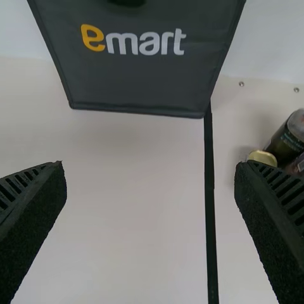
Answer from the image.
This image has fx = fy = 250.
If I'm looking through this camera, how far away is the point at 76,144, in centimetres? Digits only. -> 50.9
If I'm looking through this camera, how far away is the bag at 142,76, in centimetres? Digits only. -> 43.2
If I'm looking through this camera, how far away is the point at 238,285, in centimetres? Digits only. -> 39.8
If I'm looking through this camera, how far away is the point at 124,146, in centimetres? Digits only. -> 50.9
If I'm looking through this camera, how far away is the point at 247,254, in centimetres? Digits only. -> 42.0
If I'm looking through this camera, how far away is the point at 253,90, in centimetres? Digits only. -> 58.7
